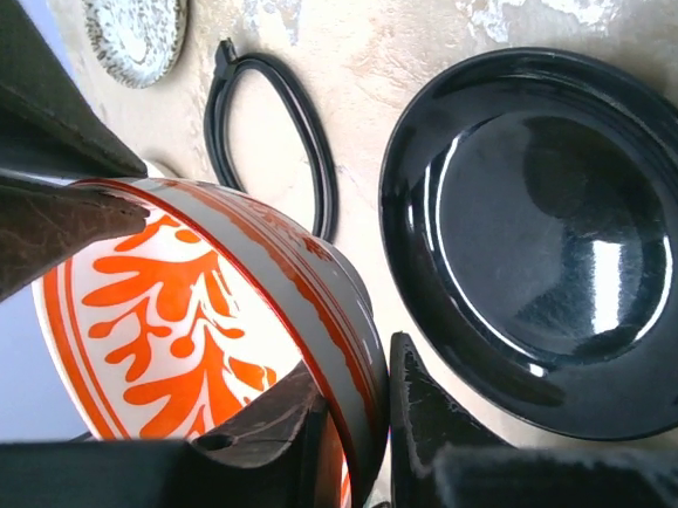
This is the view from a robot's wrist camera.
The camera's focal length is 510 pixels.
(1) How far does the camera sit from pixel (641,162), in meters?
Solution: Around 0.14 m.
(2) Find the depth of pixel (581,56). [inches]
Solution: Around 5 in.
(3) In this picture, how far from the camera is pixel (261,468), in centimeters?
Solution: Around 5 cm.
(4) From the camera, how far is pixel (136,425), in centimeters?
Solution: Around 17 cm.
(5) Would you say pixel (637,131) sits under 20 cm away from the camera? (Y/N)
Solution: Y.
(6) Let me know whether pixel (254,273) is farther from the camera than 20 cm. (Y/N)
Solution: N.
